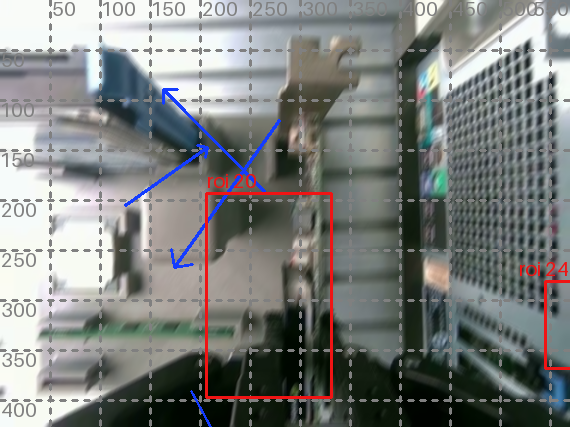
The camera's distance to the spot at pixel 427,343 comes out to 26 centimetres.
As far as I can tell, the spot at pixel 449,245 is 22 centimetres from the camera.
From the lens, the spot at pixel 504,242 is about 16 centimetres away.
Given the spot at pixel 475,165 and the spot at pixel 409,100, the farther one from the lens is the spot at pixel 409,100.
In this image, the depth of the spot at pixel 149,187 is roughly 13 centimetres.
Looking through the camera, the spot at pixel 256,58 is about 27 centimetres away.
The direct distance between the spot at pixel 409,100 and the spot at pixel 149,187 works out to 20 centimetres.
